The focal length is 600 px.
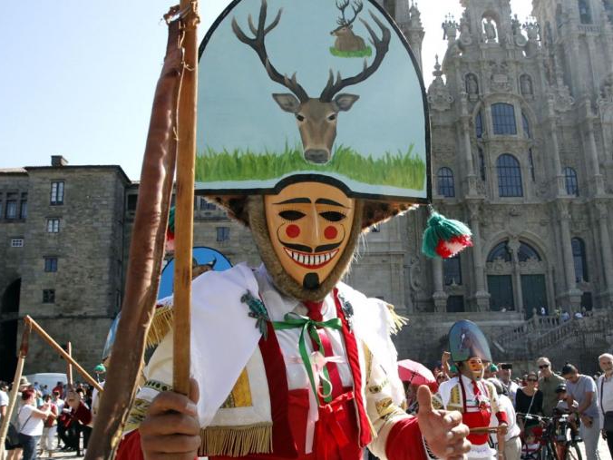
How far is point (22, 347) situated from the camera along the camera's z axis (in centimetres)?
244

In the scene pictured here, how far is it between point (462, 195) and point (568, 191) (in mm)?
6468

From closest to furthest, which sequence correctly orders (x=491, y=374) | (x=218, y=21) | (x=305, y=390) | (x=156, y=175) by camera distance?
(x=156, y=175), (x=305, y=390), (x=218, y=21), (x=491, y=374)

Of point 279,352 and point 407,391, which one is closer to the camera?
point 279,352

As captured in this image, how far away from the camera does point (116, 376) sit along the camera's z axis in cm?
120

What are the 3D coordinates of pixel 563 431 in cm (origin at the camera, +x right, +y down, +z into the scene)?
(353, 276, 814)

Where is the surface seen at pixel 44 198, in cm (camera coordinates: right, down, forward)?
(-1276, -155, 2980)

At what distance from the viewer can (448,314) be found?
90.6 feet

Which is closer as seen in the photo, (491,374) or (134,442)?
(134,442)

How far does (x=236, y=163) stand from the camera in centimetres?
275

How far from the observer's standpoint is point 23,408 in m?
9.27

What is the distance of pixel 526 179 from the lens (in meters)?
34.2

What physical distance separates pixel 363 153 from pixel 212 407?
1341mm

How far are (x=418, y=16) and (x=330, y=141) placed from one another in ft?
109

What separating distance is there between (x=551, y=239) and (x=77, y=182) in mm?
25502

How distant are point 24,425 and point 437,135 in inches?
1164

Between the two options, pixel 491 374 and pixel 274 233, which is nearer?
pixel 274 233

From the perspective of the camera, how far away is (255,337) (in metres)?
2.40

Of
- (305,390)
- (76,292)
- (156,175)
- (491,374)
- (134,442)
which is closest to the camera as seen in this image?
(156,175)

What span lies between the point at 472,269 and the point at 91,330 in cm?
1935

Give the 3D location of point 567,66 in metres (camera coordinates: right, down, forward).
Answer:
(16.45, -10.30, 37.41)

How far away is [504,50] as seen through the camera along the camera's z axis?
3612cm

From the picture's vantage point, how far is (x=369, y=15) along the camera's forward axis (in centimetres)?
300
